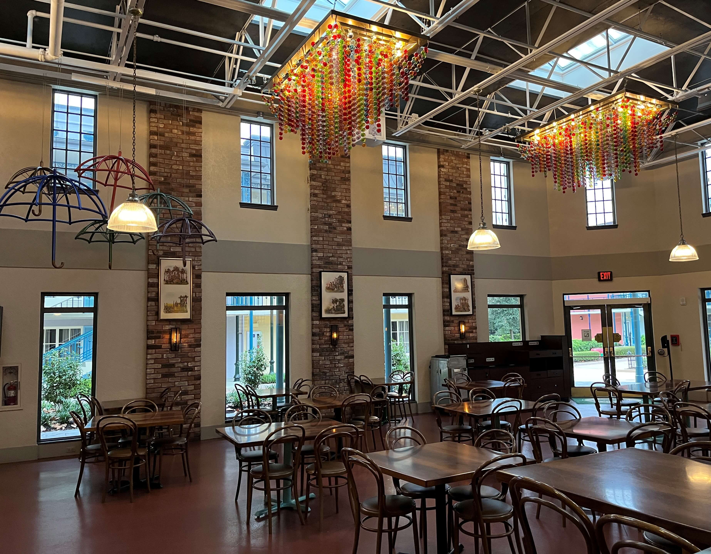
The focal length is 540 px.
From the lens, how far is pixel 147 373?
28.3 ft

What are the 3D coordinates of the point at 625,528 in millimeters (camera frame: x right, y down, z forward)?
(2363, 2202, 4703)

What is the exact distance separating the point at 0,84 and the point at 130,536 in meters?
7.02

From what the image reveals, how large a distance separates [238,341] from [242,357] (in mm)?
298

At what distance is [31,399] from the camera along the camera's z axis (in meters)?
7.94

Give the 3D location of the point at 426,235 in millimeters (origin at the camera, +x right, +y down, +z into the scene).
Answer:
(1526, -891, 11617)

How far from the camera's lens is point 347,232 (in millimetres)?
10633

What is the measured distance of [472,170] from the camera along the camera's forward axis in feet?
40.5

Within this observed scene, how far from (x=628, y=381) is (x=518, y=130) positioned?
6359 millimetres

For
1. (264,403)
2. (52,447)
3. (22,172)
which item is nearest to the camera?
(22,172)

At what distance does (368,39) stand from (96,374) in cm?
649

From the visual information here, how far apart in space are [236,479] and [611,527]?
13.5ft

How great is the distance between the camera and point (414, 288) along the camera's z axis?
11375 mm

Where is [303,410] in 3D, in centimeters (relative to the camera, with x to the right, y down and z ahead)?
(-64, 166, 672)

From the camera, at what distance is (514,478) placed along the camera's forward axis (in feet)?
9.71

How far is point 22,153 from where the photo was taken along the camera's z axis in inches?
322

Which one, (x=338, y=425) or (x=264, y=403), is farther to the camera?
(x=264, y=403)

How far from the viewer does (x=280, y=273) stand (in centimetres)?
998

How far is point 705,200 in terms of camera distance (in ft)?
39.0

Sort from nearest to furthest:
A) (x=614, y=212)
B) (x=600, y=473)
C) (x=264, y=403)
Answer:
(x=600, y=473) < (x=264, y=403) < (x=614, y=212)

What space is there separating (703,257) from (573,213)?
289 cm

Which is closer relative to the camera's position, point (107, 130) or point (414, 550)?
point (414, 550)

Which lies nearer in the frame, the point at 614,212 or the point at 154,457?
the point at 154,457
